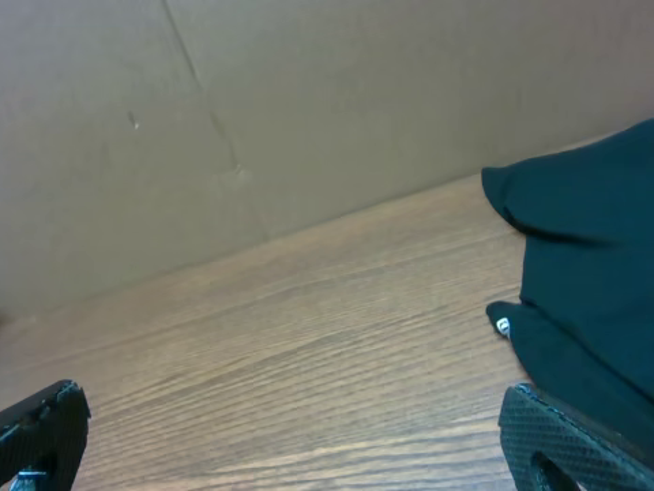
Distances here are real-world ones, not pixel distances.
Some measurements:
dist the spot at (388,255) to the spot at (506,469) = 0.273 m
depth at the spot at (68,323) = 0.624 m
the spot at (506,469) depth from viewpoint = 0.257 m
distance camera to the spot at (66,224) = 0.618 m
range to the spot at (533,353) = 0.317 m
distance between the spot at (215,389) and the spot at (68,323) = 0.363 m
